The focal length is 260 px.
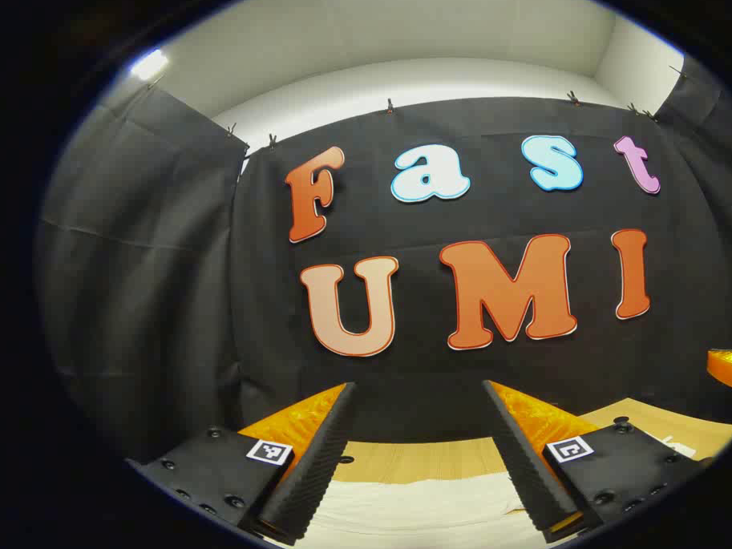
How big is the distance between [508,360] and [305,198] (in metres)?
0.898

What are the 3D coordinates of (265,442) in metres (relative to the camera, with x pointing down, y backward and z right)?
(0.078, -0.078, -0.047)

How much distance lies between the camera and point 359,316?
2.420ft

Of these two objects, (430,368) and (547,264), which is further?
(430,368)

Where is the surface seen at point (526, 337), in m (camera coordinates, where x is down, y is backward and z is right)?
(0.196, -0.563, 0.421)

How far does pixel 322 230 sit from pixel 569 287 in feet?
2.590

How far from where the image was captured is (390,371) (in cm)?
68.8

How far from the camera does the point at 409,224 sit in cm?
71.3

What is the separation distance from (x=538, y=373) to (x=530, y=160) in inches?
29.43

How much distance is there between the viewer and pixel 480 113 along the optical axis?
26.43 inches

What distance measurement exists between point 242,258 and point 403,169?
0.658 meters

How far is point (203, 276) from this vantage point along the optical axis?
73.8cm

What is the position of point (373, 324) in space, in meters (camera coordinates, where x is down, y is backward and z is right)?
(0.160, -0.711, 0.018)

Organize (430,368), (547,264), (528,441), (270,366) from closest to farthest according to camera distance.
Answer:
(528,441), (547,264), (430,368), (270,366)

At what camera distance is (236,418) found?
65.5 cm

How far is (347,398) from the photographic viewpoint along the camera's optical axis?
0.130m

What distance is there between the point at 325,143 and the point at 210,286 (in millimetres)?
744

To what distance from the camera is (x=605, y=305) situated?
0.480 metres

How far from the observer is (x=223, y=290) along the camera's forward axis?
77.9 centimetres

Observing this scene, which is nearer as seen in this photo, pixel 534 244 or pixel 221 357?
pixel 534 244

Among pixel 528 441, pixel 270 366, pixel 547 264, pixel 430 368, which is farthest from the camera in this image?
pixel 270 366

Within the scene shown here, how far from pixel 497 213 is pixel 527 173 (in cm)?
19.8

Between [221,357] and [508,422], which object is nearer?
[508,422]
